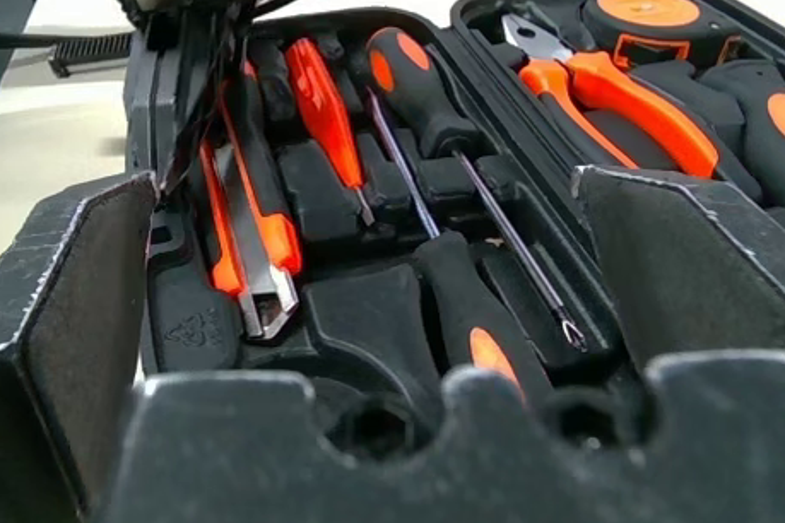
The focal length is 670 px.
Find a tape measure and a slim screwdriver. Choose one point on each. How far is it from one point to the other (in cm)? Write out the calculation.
Tape measure: at (647, 23), depth ≈ 30.3 cm
Slim screwdriver: at (404, 72), depth ≈ 29.0 cm
Gap in the image plane ≈ 11.4 cm
Depth gap = 30.3 − 29.0 = 1.3 cm
Distance = √(gap in the image plane² + depth gap²) = √(11.4² + 1.3²) = 11.5 cm
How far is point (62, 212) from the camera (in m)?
0.075
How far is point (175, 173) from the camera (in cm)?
23.2
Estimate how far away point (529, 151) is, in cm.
24.2
